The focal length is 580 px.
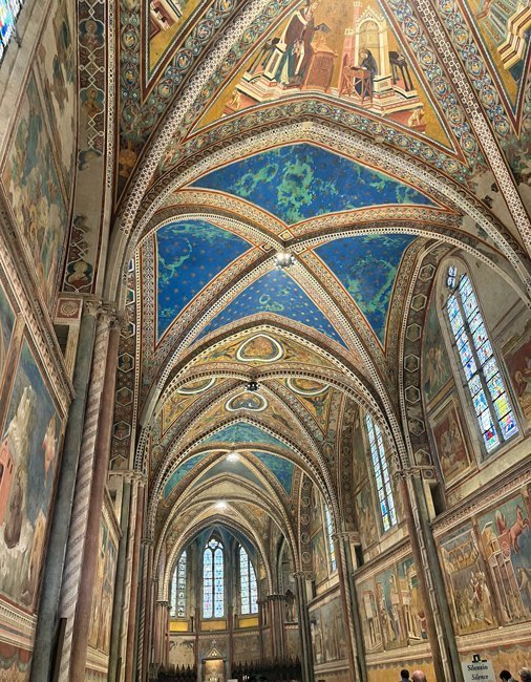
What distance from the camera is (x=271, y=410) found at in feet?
66.5

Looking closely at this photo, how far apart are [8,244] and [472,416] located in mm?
10465

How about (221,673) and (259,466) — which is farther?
(221,673)

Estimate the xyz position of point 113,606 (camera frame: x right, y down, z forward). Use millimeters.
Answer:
(-3011, 5283, 11477)

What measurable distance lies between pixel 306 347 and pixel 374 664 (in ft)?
30.8

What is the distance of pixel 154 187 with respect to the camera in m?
9.37

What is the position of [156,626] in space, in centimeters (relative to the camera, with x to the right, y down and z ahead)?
(-513, 1351, 2730)

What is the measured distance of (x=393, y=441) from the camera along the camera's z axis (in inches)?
582

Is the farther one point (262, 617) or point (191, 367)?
point (262, 617)

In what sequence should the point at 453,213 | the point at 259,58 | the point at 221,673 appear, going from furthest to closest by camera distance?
the point at 221,673 > the point at 453,213 > the point at 259,58

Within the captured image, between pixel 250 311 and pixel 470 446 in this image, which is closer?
pixel 470 446

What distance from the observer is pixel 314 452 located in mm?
20141

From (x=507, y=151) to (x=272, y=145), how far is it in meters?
4.09

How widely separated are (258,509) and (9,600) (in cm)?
2654

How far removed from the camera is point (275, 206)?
1227 cm

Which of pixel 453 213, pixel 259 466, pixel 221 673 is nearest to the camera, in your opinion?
pixel 453 213

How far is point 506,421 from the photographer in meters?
11.2

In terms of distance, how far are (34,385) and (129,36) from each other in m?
5.38

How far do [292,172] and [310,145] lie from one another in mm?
724

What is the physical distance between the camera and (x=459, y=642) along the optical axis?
39.9 feet

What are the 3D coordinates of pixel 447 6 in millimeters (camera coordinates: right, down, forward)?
(2698, -4952, 8562)

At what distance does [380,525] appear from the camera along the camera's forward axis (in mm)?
17203

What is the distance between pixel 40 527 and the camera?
5539 mm
